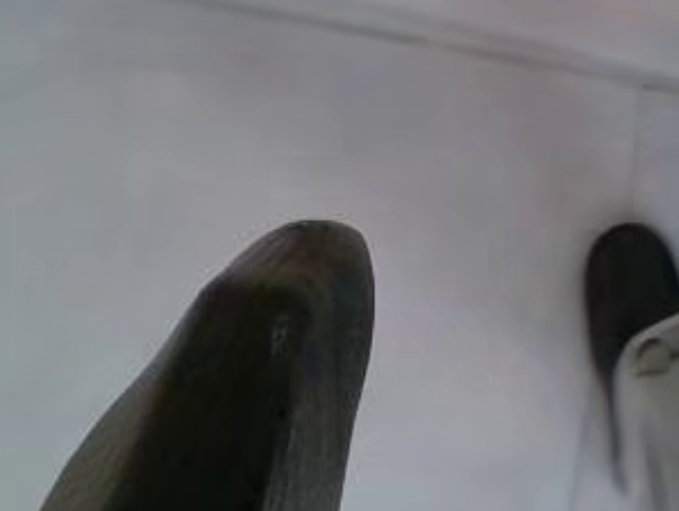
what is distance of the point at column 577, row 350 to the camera 62.5 cm.
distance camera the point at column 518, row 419 63.9 cm.
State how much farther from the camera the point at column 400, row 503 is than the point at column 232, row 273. 58.2 cm.
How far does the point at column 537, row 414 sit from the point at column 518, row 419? 1.3 cm.
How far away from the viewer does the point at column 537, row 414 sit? 63.6 cm.
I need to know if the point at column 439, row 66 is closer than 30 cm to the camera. No.
